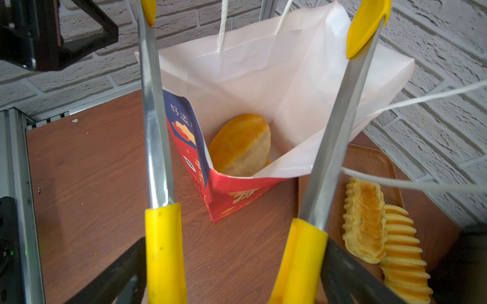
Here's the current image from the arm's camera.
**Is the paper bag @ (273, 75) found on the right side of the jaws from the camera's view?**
Yes

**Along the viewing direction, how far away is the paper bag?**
The camera is 23.5 centimetres from the paper bag.

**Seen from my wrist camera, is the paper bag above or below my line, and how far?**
Nudge it 6.8 centimetres up.

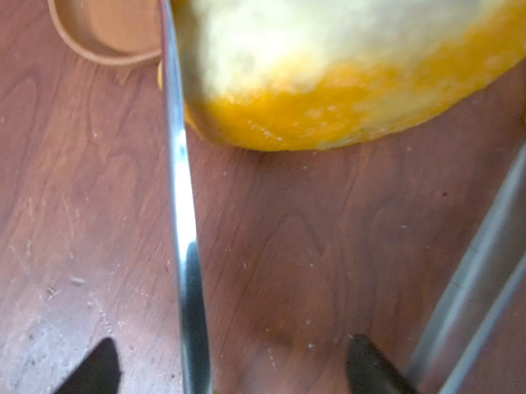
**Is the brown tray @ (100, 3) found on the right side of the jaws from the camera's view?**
No

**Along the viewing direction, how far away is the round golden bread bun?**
The camera is 8.0 centimetres from the round golden bread bun.

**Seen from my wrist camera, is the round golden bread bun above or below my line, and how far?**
Nudge it 8.7 centimetres up.

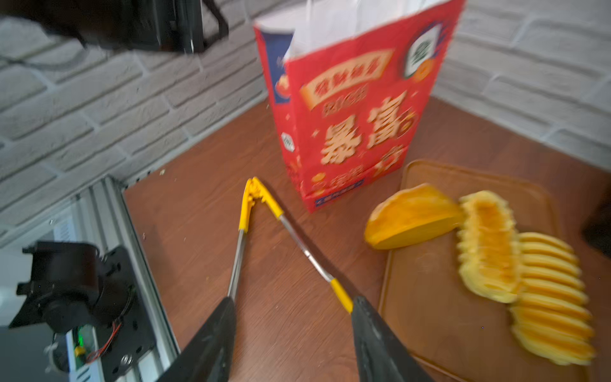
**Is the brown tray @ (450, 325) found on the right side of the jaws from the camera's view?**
Yes

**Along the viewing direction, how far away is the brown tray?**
The camera is 28.9 centimetres from the brown tray.

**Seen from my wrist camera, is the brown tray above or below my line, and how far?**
Nudge it 19.6 centimetres down.

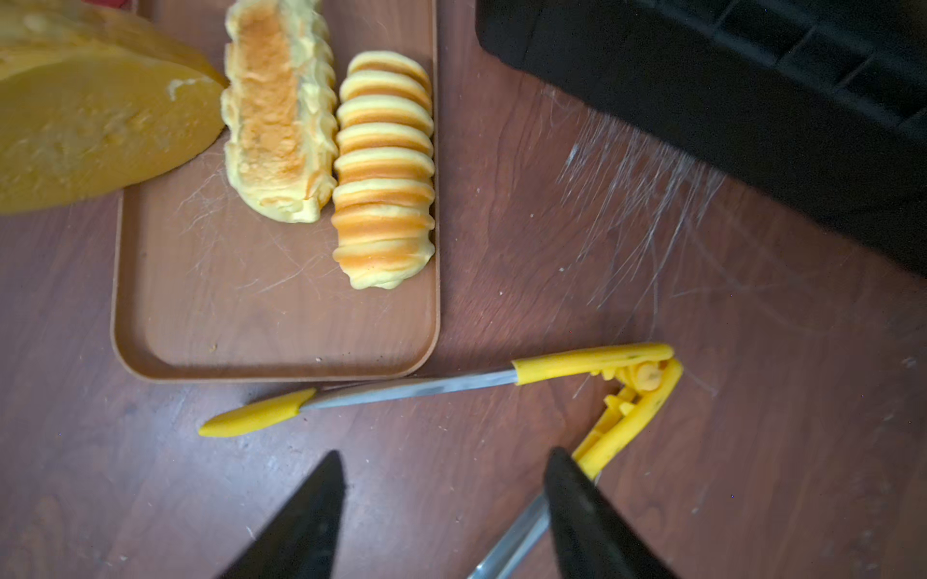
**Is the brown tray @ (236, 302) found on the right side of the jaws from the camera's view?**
No

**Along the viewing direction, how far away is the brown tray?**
The camera is 23.1 centimetres from the brown tray.

